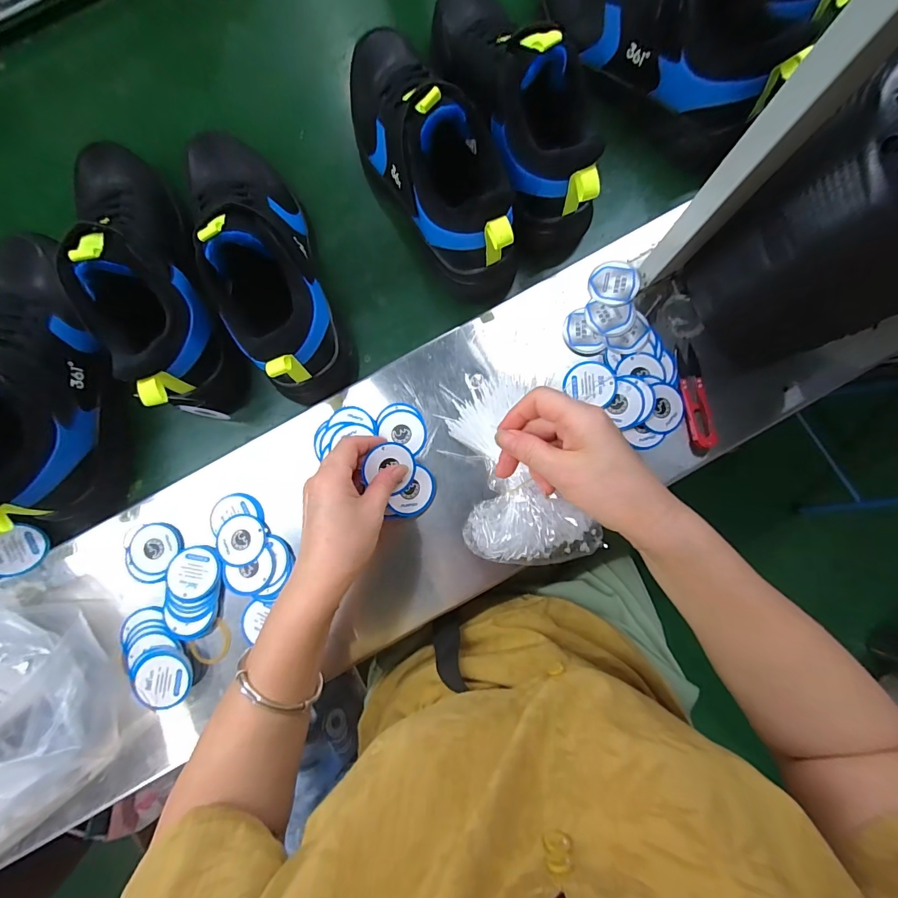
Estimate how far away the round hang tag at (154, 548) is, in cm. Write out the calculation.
Edge pixels: (155, 522), (155, 582)
Actual span across the view ≈ 5.8 cm
Span in the image = 582 - 522 = 60 px
Focal length ≈ 410 px
Depth = focal length × actual span / span in the image = 410 × 5.8 / 60 = 39.6 cm
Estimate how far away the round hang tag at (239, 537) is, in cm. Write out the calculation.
Edge pixels: (216, 538), (265, 538)
Actual span across the view ≈ 4.8 cm
Span in the image = 265 - 216 = 49 px
Depth = focal length × actual span / span in the image = 410 × 4.8 / 49 = 40.2 cm
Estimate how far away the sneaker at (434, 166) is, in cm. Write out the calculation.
Edge pixels: (353, 50), (514, 277)
Actual span across the view ≈ 26.7 cm
Span in the image = √((514 - 353)² + (277 - 50)²) = 278 px
Depth = focal length × actual span / span in the image = 410 × 26.7 / 278 = 39.4 cm
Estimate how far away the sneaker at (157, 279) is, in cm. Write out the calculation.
Edge pixels: (101, 140), (221, 418)
Actual span across the view ≈ 28.7 cm
Span in the image = √((221 - 101)² + (418 - 140)²) = 303 px
Depth = focal length × actual span / span in the image = 410 × 28.7 / 303 = 38.8 cm
